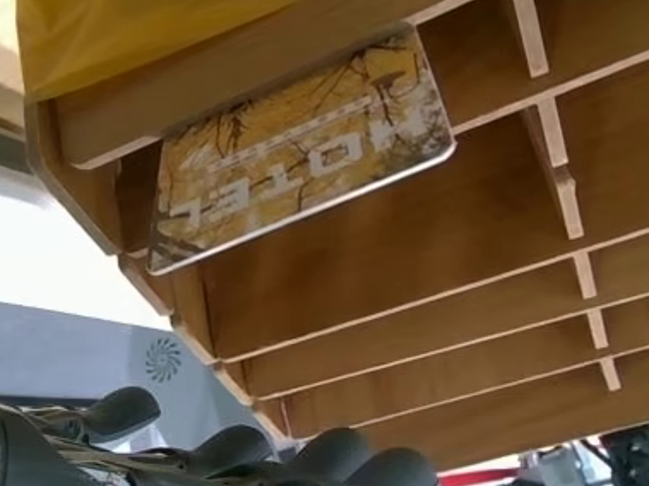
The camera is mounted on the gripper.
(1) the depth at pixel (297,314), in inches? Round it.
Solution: 8 inches
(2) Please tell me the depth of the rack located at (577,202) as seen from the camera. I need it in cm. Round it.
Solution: 19 centimeters
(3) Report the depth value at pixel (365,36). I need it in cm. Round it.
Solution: 14 centimeters
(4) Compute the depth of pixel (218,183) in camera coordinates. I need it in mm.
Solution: 131 millimeters
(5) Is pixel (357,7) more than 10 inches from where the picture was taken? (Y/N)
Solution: N
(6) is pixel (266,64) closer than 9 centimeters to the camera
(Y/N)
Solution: N
